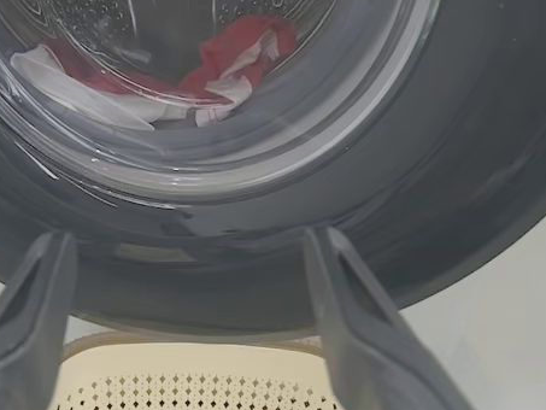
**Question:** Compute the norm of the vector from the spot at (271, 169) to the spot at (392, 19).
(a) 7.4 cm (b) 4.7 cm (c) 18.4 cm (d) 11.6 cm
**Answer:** (d)

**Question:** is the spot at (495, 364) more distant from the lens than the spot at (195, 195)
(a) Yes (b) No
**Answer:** (a)

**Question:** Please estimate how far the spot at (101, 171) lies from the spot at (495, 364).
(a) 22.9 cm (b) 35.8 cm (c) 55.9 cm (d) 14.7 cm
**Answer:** (c)

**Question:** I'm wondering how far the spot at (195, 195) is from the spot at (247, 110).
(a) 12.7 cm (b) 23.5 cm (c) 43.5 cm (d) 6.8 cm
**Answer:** (d)

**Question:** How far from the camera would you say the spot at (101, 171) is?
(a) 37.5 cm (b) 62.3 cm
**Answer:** (a)

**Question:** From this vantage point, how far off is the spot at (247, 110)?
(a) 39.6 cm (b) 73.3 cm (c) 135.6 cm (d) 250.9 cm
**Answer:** (a)

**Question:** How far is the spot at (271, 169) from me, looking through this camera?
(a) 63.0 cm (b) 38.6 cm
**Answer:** (b)

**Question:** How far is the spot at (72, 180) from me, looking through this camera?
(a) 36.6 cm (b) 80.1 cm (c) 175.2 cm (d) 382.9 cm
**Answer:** (a)

